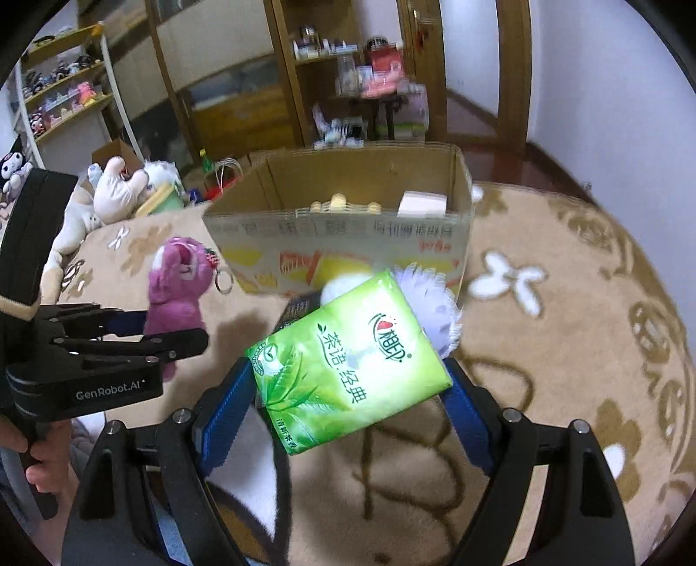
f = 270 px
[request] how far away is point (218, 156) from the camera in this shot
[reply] Depth: 135.1 centimetres.
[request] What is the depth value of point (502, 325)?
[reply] It's 22.2 centimetres away.
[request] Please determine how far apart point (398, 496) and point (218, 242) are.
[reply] Approximately 27.6 centimetres.
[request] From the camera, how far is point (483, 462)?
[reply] 6.2 centimetres.
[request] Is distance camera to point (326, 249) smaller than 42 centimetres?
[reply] yes
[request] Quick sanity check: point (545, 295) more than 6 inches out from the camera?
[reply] yes
